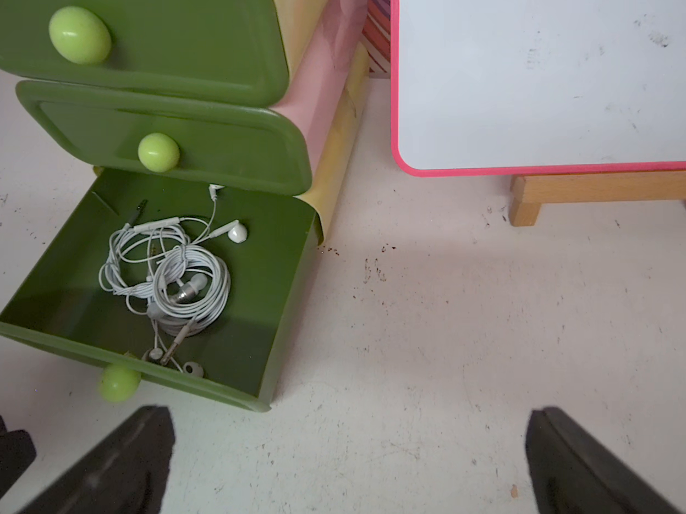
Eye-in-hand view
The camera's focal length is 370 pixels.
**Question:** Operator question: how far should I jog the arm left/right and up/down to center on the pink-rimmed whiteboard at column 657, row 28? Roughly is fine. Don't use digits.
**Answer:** right two hundred eight millimetres / up eighty-four millimetres

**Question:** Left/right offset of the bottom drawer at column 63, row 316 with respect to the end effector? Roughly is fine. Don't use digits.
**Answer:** left two hundred thirty-seven millimetres

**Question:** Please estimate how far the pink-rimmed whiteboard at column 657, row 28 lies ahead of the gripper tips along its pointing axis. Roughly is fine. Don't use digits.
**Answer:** two hundred twenty-three millimetres

